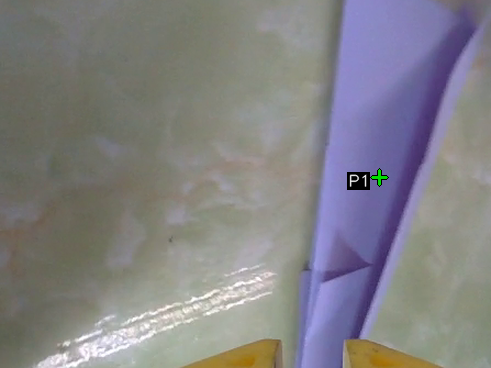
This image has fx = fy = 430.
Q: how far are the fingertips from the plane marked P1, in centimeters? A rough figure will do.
8 cm.
